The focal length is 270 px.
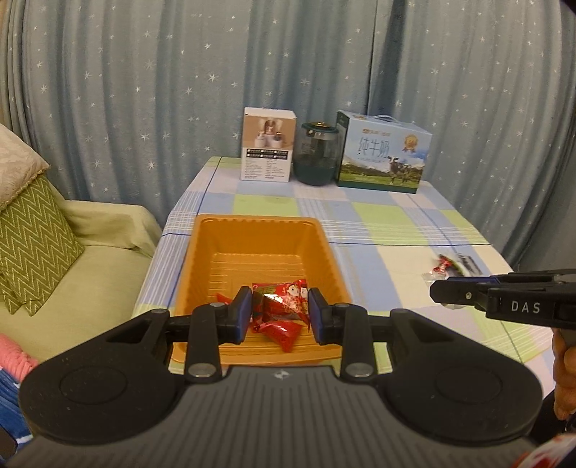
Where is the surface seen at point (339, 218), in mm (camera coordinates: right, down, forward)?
(133, -23, 616)

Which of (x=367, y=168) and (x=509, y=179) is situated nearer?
(x=367, y=168)

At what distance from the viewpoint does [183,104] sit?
2.667 ft

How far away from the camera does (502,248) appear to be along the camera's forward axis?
1107 mm

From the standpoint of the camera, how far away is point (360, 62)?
0.696m

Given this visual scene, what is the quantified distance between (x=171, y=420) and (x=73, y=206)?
1165mm

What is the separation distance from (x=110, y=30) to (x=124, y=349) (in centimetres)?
111.9

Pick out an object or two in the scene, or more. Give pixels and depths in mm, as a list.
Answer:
- dark green jar (317, 155): 710 mm
- orange plastic tray (259, 227): 462 mm
- white box (268, 146): 686 mm
- red snack packet (288, 292): 150 mm
- milk carton box (383, 153): 714 mm

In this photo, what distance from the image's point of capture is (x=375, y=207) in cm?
67.9

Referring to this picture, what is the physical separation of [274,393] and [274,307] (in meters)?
0.091

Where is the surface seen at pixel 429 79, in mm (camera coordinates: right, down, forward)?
(538, -541, 764)

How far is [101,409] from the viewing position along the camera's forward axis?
0.127 ft

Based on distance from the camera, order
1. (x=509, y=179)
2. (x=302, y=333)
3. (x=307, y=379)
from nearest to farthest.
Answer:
1. (x=307, y=379)
2. (x=302, y=333)
3. (x=509, y=179)

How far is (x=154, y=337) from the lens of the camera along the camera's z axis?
2.94 inches

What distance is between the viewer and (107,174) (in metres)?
0.944

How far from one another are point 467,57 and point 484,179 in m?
0.619

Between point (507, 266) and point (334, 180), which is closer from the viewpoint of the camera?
point (507, 266)

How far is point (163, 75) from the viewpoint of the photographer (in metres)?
0.742
